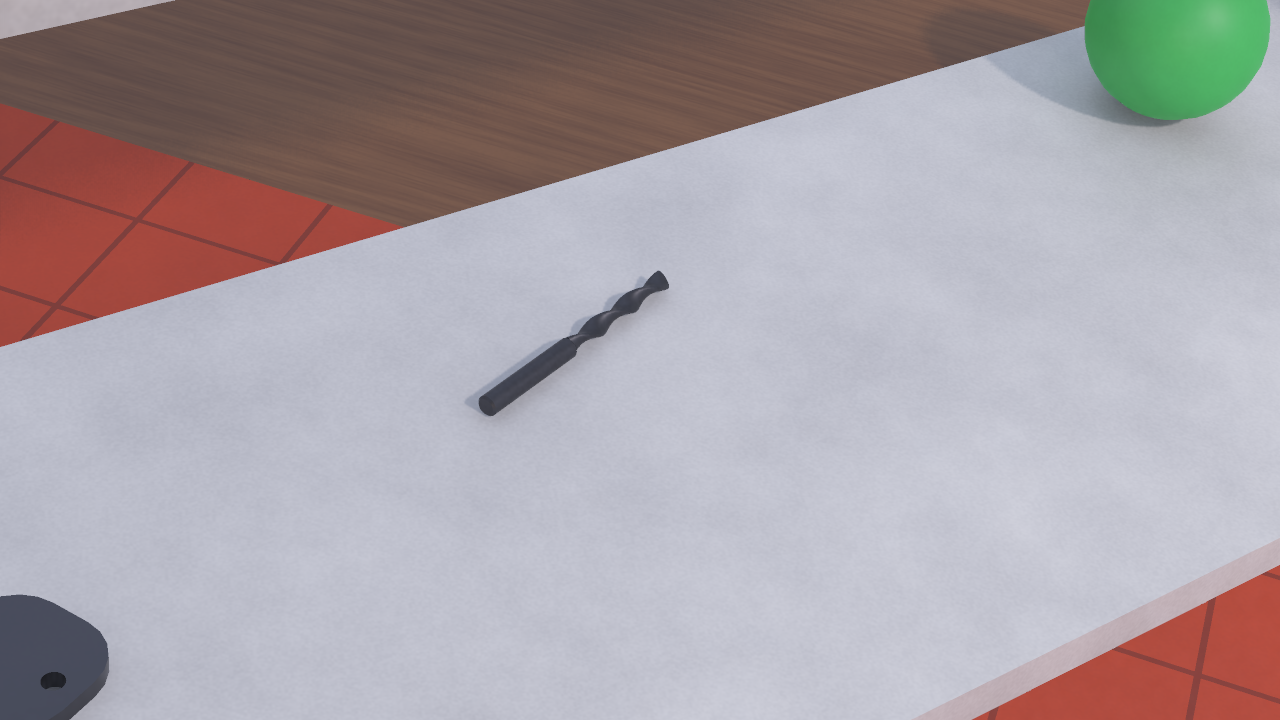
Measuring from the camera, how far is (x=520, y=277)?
457mm

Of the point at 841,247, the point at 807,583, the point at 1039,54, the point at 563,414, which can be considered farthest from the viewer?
the point at 1039,54

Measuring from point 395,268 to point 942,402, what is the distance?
0.114m

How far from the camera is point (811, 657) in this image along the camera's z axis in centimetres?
38.4

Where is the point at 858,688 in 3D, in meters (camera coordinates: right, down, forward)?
(0.037, 0.056, 0.379)

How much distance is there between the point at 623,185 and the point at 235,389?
109mm

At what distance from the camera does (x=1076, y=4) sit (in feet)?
1.956

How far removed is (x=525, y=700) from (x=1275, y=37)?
0.310m

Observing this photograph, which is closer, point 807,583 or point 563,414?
point 807,583

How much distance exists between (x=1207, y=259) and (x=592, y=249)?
138 millimetres

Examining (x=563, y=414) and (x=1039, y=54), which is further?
(x=1039, y=54)

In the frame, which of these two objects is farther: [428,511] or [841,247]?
[841,247]

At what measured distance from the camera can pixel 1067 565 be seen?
41.0 centimetres

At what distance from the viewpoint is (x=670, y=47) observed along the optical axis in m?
0.553

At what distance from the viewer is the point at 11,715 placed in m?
0.348

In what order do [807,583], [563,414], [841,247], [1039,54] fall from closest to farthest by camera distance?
[807,583] → [563,414] → [841,247] → [1039,54]

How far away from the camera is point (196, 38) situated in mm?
529

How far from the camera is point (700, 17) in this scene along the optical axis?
0.566 meters

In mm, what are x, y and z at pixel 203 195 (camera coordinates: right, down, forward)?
(-94, -35, 481)

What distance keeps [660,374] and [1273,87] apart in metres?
0.206

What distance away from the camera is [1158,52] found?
51.0 cm

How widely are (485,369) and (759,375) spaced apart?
54 mm

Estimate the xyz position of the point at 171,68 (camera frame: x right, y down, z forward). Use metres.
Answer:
(-0.109, -0.068, 0.518)
